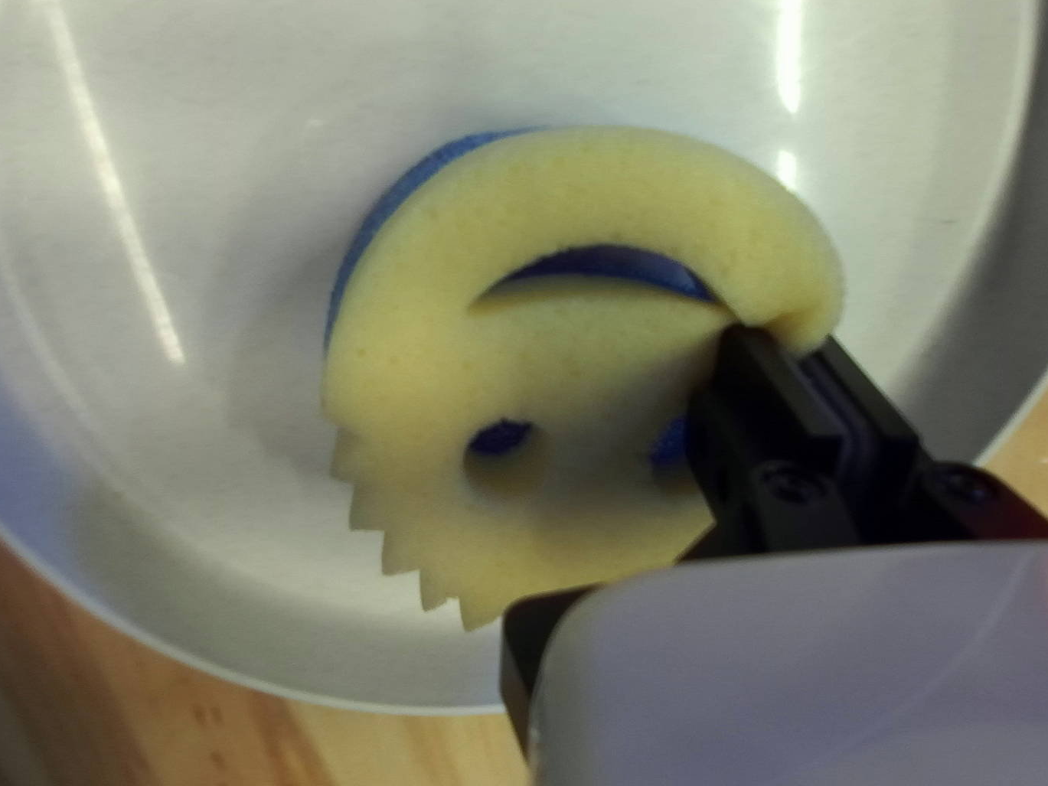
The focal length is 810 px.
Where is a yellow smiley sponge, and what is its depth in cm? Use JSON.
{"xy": [568, 341], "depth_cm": 14.4}
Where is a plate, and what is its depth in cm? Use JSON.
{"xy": [217, 571], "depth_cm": 19.4}
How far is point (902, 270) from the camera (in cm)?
19.2
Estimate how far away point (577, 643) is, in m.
0.073
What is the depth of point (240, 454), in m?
0.185
